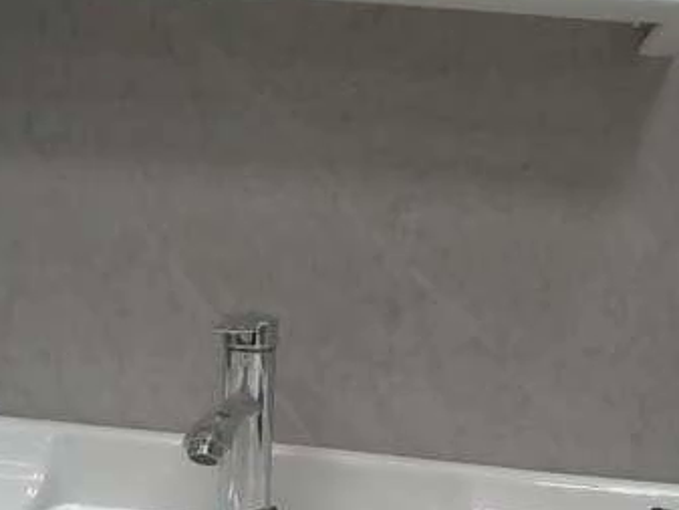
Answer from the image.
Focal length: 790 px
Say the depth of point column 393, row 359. 69.2 centimetres
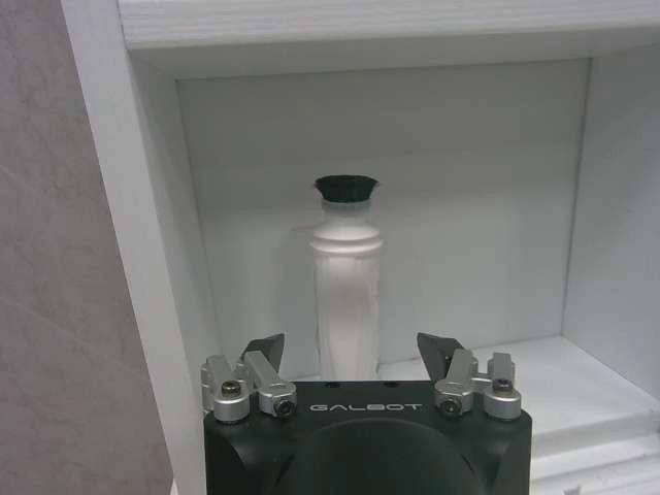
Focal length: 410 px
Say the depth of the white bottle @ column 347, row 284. 20.8 centimetres
